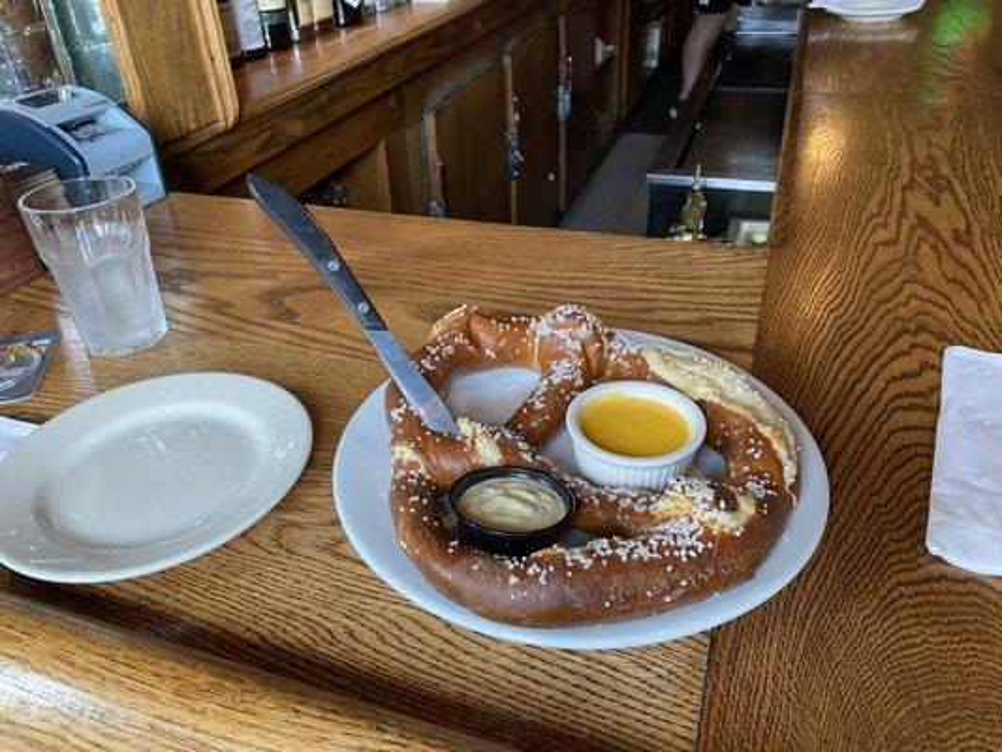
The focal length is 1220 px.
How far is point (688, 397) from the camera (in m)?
0.673
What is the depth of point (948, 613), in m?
0.607
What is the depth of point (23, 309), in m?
0.959
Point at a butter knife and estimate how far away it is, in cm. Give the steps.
Pixel: (350, 297)
Edge pixels: (252, 173), (454, 435)
Apparent span = sqrt((454 - 252)**2 + (435 - 173)**2) = 331 px
Physical span ~ 19.6 cm
Distance from the camera = focal length * physical span / apparent span = 1220 * 19.6 / 331 = 72.2 cm
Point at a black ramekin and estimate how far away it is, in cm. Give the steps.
Pixel: (504, 536)
Edge pixels: (450, 506), (570, 519)
Apparent span = sqrt((570 - 450)**2 + (519 - 506)**2) = 121 px
Physical span ~ 5.8 cm
Distance from the camera = focal length * physical span / apparent span = 1220 * 5.8 / 121 = 58.5 cm
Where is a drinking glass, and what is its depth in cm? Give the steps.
Pixel: (98, 260)
Edge pixels: (64, 181), (138, 348)
Apparent span = sqrt((138 - 64)**2 + (348 - 181)**2) = 183 px
Physical span ~ 13.3 cm
Distance from the camera = focal length * physical span / apparent span = 1220 * 13.3 / 183 = 88.7 cm
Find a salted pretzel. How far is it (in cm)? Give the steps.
Pixel: (623, 521)
Edge pixels: (393, 442), (788, 510)
Apparent span = sqrt((788 - 393)**2 + (510 - 442)**2) = 401 px
Physical span ~ 19.9 cm
Distance from the camera = focal length * physical span / apparent span = 1220 * 19.9 / 401 = 60.5 cm
